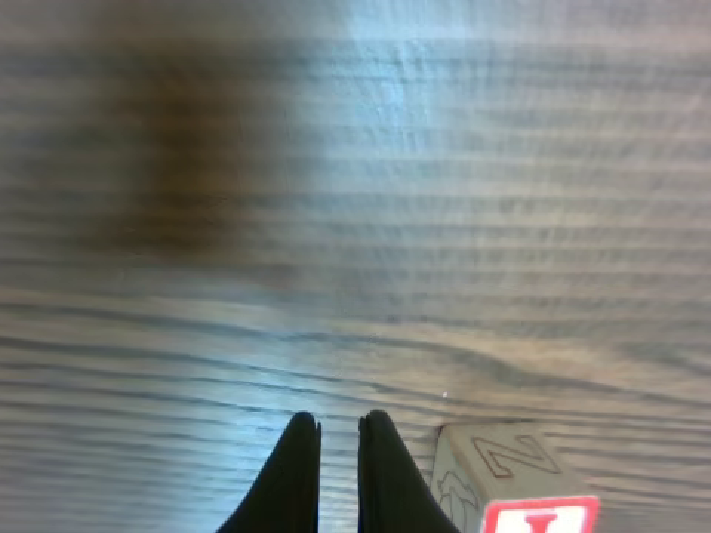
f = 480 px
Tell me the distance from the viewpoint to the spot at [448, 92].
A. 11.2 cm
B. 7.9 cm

A

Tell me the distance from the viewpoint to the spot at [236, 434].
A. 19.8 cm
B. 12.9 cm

B

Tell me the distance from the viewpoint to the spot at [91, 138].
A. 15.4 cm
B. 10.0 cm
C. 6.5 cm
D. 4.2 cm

B

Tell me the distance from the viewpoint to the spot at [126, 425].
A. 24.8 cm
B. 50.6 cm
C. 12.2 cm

C

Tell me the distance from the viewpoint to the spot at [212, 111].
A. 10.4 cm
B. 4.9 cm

A

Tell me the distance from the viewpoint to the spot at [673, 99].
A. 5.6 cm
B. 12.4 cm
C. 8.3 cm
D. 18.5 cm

B

